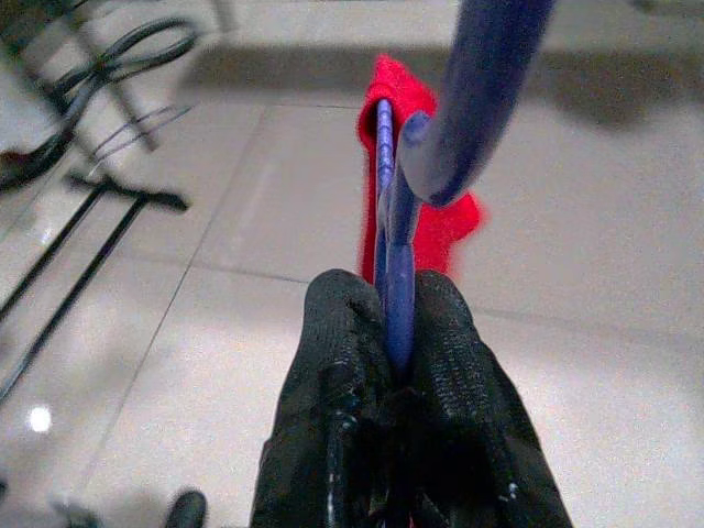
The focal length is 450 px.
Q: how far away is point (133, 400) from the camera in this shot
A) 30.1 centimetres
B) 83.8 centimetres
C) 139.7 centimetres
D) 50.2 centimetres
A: B)
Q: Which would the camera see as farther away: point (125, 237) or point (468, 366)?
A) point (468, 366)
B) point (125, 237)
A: B)
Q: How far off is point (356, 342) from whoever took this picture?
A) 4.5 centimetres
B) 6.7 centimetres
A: B)
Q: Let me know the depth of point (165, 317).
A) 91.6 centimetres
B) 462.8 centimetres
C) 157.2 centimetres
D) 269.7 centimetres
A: A)
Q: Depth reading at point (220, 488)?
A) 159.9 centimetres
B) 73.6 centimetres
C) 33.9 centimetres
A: B)
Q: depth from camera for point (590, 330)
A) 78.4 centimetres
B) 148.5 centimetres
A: A)
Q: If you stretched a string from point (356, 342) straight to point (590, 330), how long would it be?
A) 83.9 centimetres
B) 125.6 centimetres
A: A)
